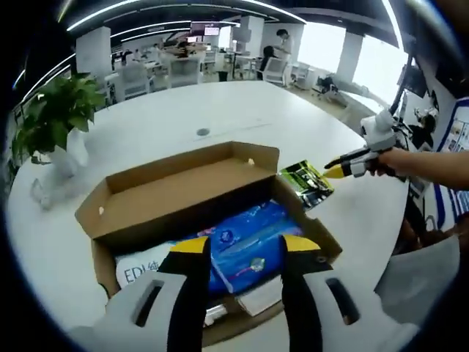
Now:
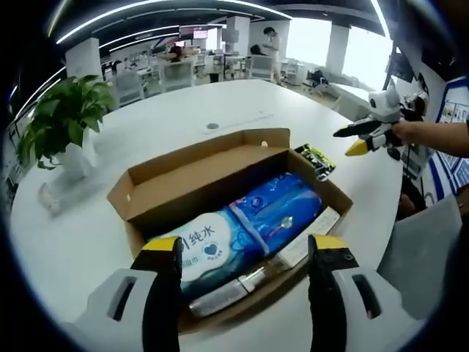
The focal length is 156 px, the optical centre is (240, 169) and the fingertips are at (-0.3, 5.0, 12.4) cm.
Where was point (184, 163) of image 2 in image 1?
[164, 174]
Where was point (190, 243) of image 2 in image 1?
[147, 273]
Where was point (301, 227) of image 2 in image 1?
[274, 271]
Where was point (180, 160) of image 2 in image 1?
[160, 171]
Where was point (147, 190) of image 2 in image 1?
[122, 203]
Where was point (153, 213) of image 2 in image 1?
[120, 234]
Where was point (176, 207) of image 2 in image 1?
[146, 230]
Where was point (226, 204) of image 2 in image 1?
[194, 233]
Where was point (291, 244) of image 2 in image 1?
[258, 290]
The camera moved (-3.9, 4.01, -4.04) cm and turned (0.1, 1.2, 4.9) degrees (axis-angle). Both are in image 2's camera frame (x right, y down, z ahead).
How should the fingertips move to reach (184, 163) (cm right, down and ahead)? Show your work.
Match in image 1: (164, 174)
Lens distortion: too large to triangulate
Estimated depth ≈ 33.2 cm
Right of the camera ≈ -12.7 cm
Down from the camera ≈ -1.5 cm
Offset = (right, down, depth) − fingertips = (-12.7, -1.5, 33.2) − (-0.3, 5.0, 12.4) = (-12.4, -6.5, 20.8) cm
If I closed now, would that point be between the fingertips? no
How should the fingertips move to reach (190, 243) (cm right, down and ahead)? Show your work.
Match in image 1: (147, 273)
Lens distortion: too large to triangulate
Estimated depth ≈ 16.9 cm
Right of the camera ≈ -6.2 cm
Down from the camera ≈ 9.1 cm
Offset = (right, down, depth) − fingertips = (-6.2, 9.1, 16.9) − (-0.3, 5.0, 12.4) = (-5.9, 4.1, 4.5) cm
If I closed now, would that point be between the fingertips? no
